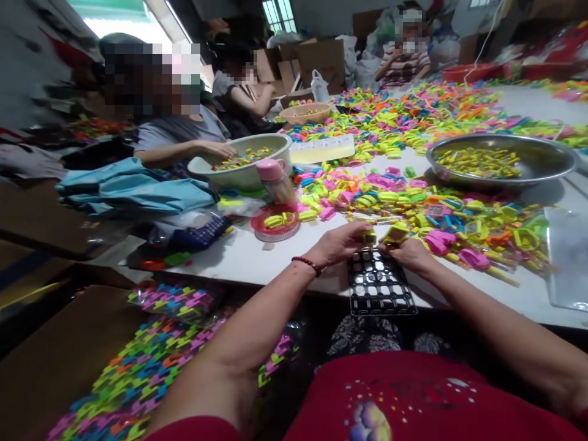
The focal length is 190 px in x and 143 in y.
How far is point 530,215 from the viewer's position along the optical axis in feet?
1.212

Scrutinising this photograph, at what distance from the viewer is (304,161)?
827 millimetres

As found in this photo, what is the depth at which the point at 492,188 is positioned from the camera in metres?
0.419

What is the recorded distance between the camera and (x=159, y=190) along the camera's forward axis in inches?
18.69

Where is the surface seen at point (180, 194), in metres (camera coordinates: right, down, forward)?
(-0.241, -0.078, 0.483)

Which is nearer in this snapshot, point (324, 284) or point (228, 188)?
point (324, 284)

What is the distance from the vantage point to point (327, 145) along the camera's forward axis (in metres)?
0.851

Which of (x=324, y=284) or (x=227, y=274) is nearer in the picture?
(x=324, y=284)

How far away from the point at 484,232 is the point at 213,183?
2.603 feet

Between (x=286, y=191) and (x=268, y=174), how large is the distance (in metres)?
0.089

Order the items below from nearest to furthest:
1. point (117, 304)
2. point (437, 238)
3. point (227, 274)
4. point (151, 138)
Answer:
1. point (437, 238)
2. point (227, 274)
3. point (117, 304)
4. point (151, 138)

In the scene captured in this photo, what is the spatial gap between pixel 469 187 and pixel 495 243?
235 millimetres

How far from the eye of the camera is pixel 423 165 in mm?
684

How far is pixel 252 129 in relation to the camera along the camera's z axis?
1.435 meters

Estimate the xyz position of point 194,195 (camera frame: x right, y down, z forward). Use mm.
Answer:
(-220, -76, 495)

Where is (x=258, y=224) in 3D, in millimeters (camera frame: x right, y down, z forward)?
(-99, 14, 609)

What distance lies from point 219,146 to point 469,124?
3.640ft

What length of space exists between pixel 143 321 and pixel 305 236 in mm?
643

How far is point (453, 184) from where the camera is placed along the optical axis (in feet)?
1.589

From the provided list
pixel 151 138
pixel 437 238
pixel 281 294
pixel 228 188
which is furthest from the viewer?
pixel 151 138

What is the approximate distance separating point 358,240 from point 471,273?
25.8 centimetres

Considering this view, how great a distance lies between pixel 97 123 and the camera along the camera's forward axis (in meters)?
2.534
